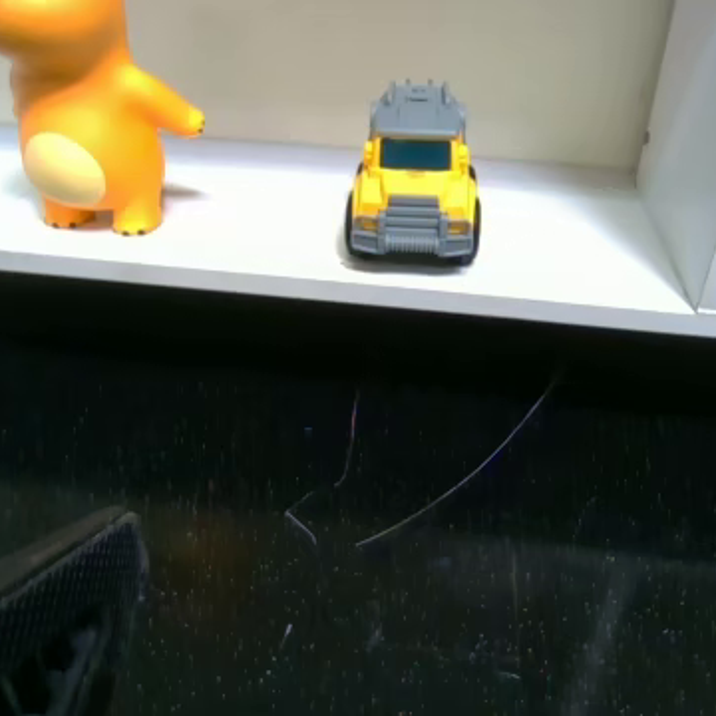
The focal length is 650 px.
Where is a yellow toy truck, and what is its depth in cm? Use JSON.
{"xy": [412, 199], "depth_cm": 28.6}
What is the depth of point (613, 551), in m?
0.29
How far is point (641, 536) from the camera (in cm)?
30.1
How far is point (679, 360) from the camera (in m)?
0.42
